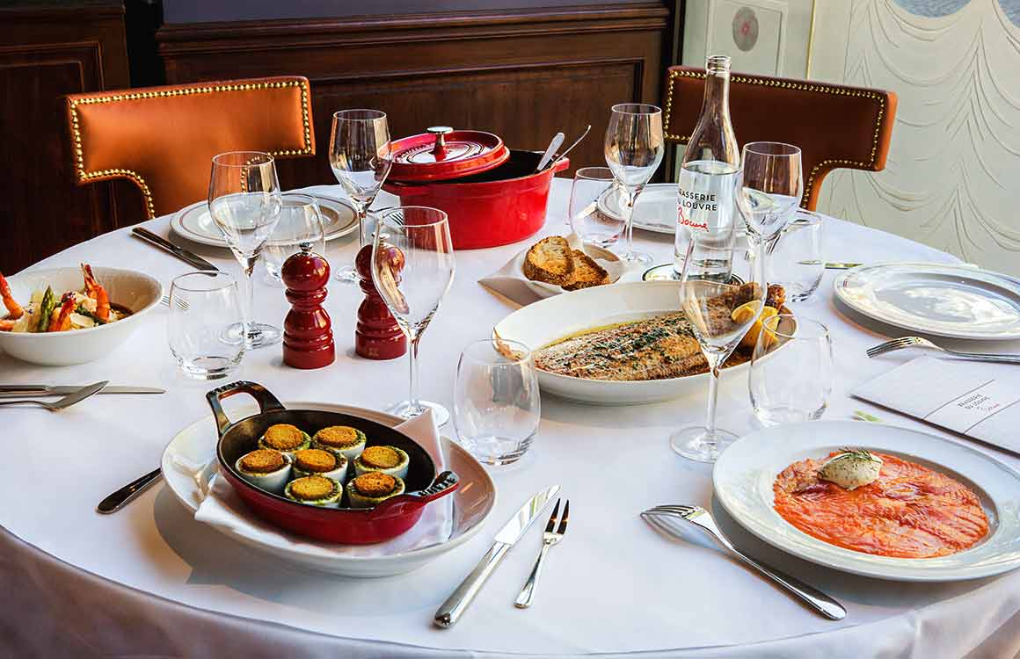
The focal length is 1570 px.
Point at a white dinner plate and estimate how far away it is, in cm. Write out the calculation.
Position in the image: (203, 466)
Edge pixels: (160, 466), (482, 524)
Size in the image = √((482 − 160)² + (524 − 466)²) = 327 px
Physical size ≈ 27.6 cm
Depth = focal length × physical size / size in the image = 1570 × 27.6 / 327 = 132.5 cm
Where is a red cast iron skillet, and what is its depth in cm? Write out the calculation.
Position in the image: (316, 516)
Edge pixels: (217, 426), (423, 510)
Size in the image = √((423 − 217)² + (510 − 426)²) = 222 px
Physical size ≈ 18.0 cm
Depth = focal length × physical size / size in the image = 1570 × 18.0 / 222 = 127.3 cm
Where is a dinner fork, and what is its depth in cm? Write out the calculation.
Position in the image: (724, 542)
Edge pixels: (655, 507), (845, 615)
Size in the image = √((845 − 655)² + (615 − 507)²) = 219 px
Physical size ≈ 17.6 cm
Depth = focal length × physical size / size in the image = 1570 × 17.6 / 219 = 126.2 cm
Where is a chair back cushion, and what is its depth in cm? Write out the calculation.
Position in the image: (185, 133)
Edge pixels: (74, 149), (310, 113)
Size in the image = √((310 − 74)² + (149 − 113)²) = 239 px
Physical size ≈ 38.5 cm
Depth = focal length × physical size / size in the image = 1570 × 38.5 / 239 = 252.9 cm
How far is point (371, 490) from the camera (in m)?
1.26
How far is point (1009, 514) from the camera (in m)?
1.32
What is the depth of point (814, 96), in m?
2.55
